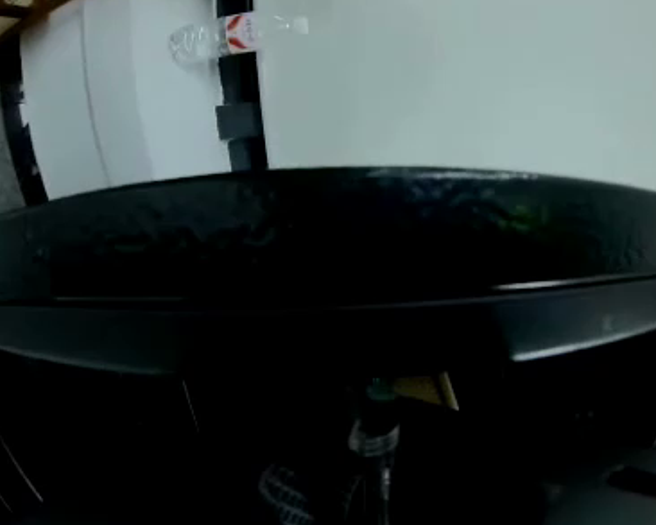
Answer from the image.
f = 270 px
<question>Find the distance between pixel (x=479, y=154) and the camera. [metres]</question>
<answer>It's 0.539 m away.</answer>
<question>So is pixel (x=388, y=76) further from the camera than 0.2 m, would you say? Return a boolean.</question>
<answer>True</answer>
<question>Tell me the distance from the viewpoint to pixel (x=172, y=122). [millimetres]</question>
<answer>415 mm.</answer>
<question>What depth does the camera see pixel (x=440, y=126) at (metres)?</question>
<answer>That's 0.518 m.</answer>
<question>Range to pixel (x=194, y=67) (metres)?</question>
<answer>Around 0.452 m.</answer>
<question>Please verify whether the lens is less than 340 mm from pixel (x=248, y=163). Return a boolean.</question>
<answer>False</answer>
